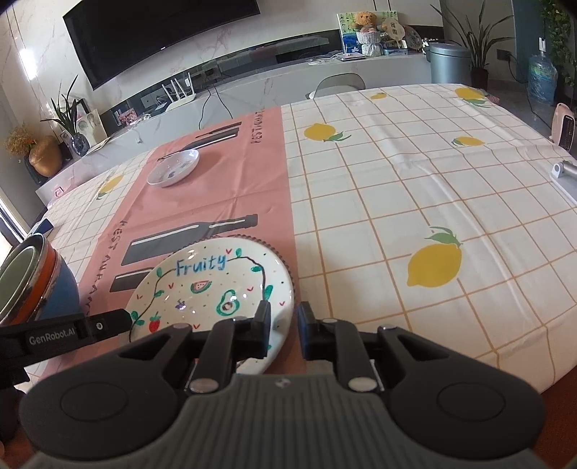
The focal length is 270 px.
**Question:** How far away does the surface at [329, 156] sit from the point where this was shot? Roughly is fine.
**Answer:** 319 mm

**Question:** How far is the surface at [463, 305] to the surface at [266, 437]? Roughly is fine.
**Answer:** 168 mm

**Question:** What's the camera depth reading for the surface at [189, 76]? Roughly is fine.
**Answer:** 1373 mm

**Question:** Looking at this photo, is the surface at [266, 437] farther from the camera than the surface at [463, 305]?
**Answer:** no

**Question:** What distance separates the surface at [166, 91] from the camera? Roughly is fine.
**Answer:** 1414 mm

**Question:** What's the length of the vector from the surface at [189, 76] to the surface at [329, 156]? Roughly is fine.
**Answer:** 1546 mm

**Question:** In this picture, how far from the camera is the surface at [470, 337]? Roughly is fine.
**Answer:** 134 mm

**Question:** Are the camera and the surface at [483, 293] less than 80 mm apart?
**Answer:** no

